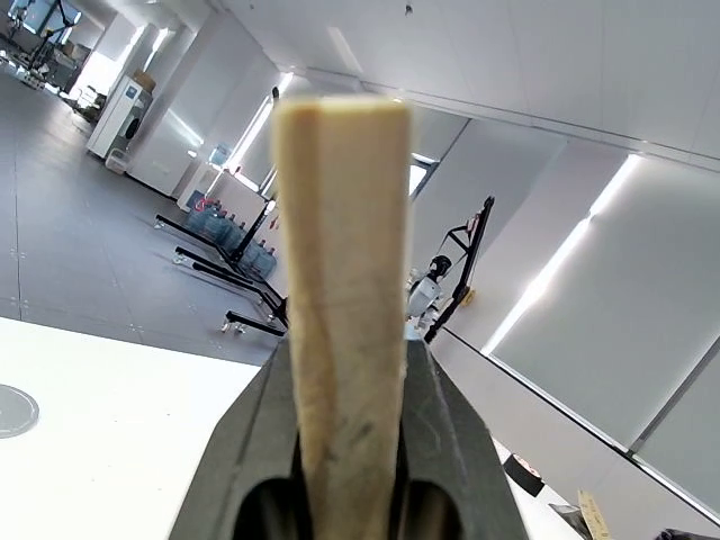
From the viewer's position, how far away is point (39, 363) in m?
0.326

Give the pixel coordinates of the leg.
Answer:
[343, 259]

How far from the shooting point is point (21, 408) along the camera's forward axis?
0.278 m

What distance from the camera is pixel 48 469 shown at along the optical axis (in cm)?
25.4

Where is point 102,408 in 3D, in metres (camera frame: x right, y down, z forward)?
(-0.248, 0.110, 0.331)

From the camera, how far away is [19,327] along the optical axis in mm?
348

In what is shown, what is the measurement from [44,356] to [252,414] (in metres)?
0.405

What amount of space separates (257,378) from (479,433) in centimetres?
4.3

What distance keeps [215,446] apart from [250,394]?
1.0 cm

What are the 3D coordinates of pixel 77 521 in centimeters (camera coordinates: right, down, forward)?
(-20.0, 16.0, 23.7)

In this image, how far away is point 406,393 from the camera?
62mm

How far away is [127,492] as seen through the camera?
0.279m

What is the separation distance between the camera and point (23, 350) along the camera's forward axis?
32.6 cm

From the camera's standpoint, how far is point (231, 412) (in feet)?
0.210

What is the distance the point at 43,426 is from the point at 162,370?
6.10 inches
